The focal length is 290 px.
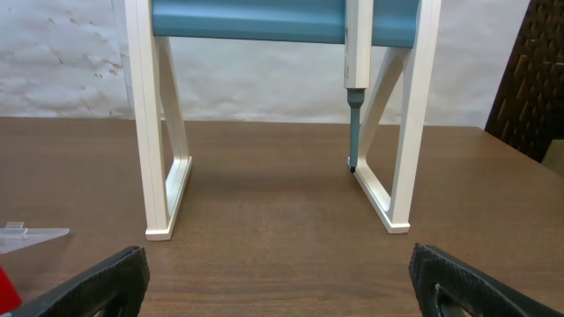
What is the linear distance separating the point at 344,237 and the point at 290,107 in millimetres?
357

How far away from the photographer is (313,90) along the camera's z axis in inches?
24.49

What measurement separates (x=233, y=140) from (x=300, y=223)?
0.815 ft

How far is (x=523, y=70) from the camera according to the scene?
657 millimetres

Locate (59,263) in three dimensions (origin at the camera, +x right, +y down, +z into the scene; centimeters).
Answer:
(-22.6, 10.6, 29.4)

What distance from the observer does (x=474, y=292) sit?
0.227 feet

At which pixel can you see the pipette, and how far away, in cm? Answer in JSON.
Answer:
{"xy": [354, 53], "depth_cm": 27.3}

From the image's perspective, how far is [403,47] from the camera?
0.30 m

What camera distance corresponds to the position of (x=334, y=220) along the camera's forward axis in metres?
0.38

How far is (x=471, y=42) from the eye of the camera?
0.62 metres

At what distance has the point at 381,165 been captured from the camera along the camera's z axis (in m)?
0.51

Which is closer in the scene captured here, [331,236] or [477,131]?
[331,236]

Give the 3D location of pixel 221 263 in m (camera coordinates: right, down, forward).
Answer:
(-0.062, 0.110, 0.308)

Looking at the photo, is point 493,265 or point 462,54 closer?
point 493,265

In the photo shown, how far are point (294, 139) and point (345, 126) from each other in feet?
0.47

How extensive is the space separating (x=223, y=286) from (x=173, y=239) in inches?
3.48

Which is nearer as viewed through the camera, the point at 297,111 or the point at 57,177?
the point at 57,177

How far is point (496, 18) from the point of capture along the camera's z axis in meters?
0.60
